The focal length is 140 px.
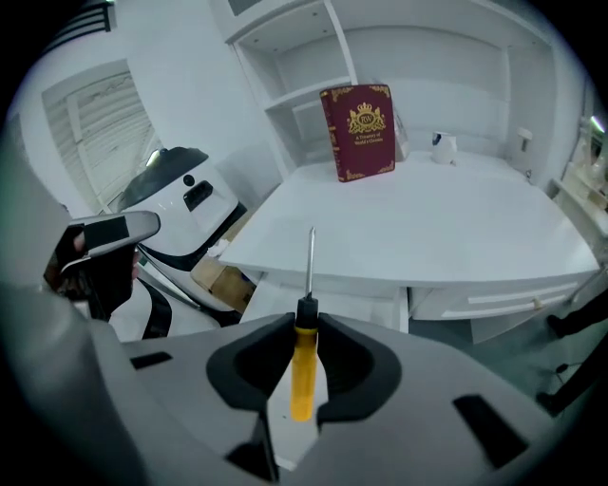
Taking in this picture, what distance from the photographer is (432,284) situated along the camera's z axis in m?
0.137

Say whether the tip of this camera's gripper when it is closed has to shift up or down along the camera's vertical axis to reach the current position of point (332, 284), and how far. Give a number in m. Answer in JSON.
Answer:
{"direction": "down", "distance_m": 0.048}

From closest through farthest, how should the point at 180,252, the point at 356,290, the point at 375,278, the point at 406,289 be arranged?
the point at 375,278 < the point at 406,289 < the point at 356,290 < the point at 180,252

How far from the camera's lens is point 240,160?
0.771 metres

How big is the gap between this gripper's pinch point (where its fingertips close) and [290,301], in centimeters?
31.1

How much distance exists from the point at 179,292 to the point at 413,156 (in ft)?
5.523

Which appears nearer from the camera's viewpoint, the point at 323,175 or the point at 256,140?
the point at 323,175

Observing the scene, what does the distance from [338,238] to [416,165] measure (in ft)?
1.257

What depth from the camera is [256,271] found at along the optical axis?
1.241ft

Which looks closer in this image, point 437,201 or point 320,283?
point 437,201

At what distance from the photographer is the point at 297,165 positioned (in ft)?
1.814

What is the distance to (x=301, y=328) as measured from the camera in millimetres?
100

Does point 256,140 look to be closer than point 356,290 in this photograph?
No

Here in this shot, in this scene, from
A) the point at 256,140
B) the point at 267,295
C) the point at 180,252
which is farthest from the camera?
the point at 256,140

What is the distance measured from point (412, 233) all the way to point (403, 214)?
0.050 metres

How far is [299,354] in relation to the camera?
0.098 m

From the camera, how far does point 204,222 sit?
57.9 cm

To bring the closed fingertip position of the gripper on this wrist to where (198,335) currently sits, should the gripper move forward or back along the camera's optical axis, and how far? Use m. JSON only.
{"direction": "back", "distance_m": 0.050}

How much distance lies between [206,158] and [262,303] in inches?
29.79

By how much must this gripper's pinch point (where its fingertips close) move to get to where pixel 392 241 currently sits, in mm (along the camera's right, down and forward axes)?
(135, -54, 89)

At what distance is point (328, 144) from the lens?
22.58 inches

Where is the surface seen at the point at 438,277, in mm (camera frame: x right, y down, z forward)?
(159, 43, 135)

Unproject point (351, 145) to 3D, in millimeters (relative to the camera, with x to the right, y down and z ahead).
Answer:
(108, -234, 300)

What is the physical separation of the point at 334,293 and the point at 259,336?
329 mm

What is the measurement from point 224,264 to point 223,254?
0.87 inches

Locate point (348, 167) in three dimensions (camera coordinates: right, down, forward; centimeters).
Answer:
(10.5, -19.3, 33.6)

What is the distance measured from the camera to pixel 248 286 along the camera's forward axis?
0.489m
